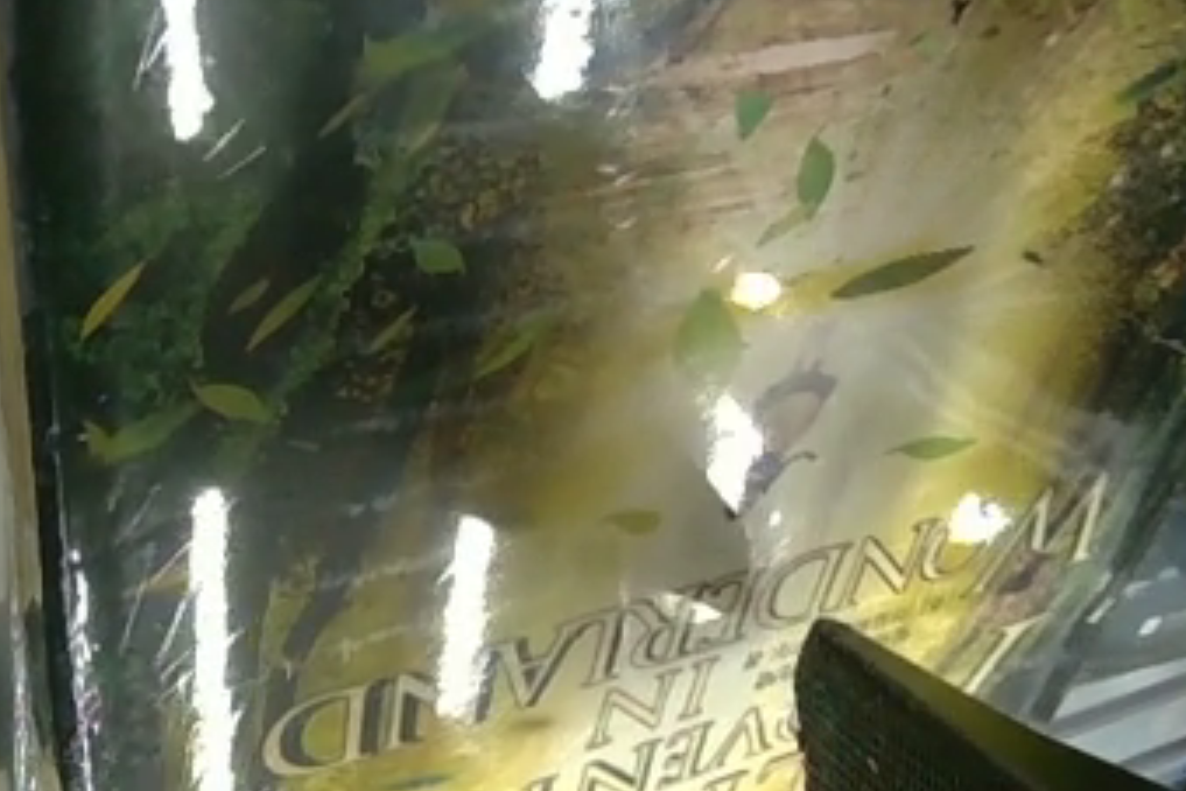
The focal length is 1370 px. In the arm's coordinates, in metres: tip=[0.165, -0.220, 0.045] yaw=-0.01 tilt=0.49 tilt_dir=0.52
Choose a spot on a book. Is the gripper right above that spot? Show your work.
Book: pixel (676, 141)
Where the gripper would land: (376, 658)
Offset right in the image ≈ 0.019 m
Offset up in the image ≈ 0.062 m
Image right, in the arm's axes = (cos(yaw), sin(yaw)) = (cos(-0.01), sin(-0.01)) = (1.000, -0.010)
Image up, in the arm's axes = (-sin(yaw), cos(yaw)) = (0.010, 1.000)
Move = offset right · image right + offset up · image up = 0.019 · (1.000, -0.010) + 0.062 · (0.010, 1.000) = (0.020, 0.062) m
New position = tip + move = (0.165, -0.220) + (0.020, 0.062) = (0.185, -0.158) m
Distance to move = √(0.020² + 0.062²) = 0.065 m
Lined up (within 0.02 m)? 0.065 ≥ 0.02, so no
